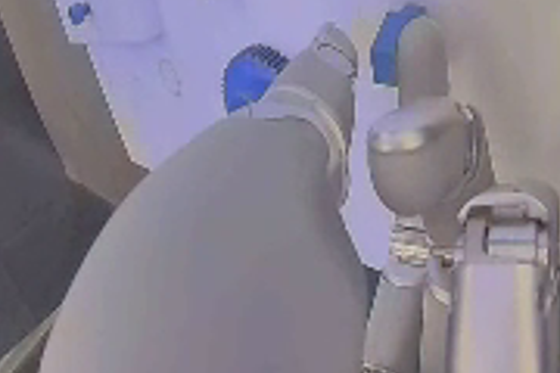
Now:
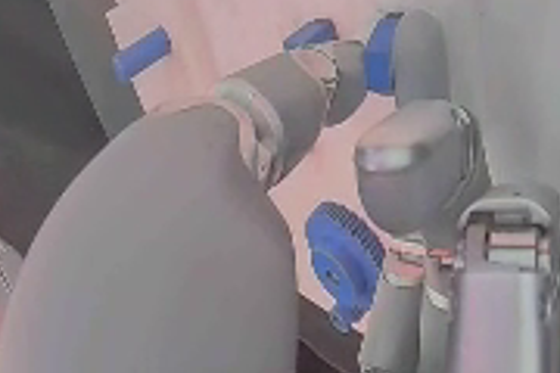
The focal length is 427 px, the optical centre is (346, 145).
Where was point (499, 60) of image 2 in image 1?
out of view
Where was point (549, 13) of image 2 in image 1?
out of view
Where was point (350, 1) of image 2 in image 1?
out of view
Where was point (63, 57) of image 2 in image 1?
out of view
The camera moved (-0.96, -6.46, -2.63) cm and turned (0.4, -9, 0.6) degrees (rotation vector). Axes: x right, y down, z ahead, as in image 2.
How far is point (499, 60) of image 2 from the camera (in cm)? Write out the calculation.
In image 1: out of view, so can't triangulate
Depth by eye ≈ 12.7 cm
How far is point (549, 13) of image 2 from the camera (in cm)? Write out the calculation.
In image 1: out of view, so can't triangulate
Depth by eye ≈ 10.9 cm
